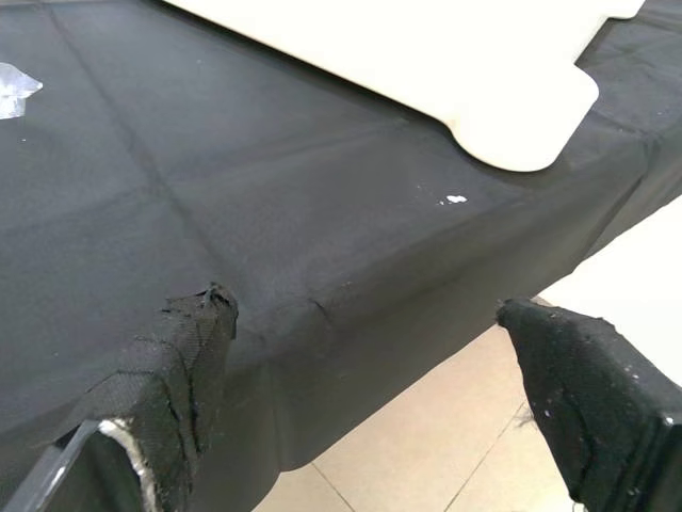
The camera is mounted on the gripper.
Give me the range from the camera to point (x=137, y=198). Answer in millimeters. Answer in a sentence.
I'd estimate 186 mm.

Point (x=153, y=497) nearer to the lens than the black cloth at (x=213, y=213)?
yes

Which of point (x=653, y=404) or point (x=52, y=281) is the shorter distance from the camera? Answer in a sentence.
Point (x=653, y=404) is in front.

